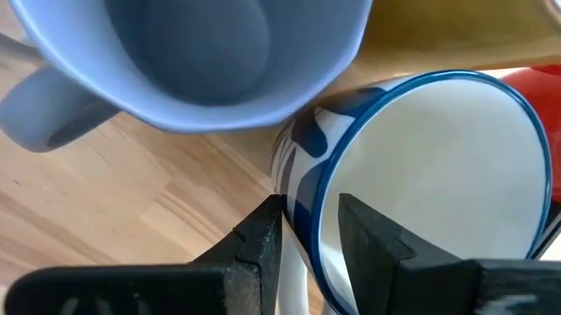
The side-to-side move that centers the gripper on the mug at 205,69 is 6 centimeters to the left.
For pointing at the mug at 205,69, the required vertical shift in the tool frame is up.
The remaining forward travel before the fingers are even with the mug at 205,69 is 7 centimeters.
